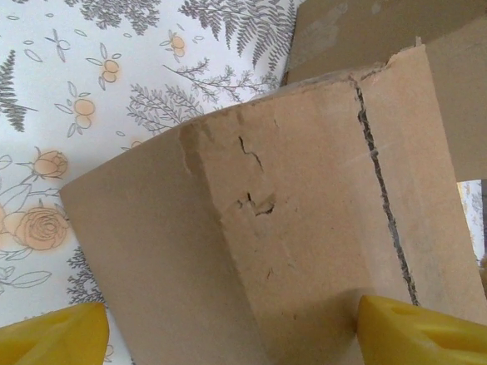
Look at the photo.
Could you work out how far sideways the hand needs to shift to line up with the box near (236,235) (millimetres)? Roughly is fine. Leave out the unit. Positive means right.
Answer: 1
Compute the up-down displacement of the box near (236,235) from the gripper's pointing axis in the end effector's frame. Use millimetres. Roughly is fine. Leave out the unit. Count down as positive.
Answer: -32
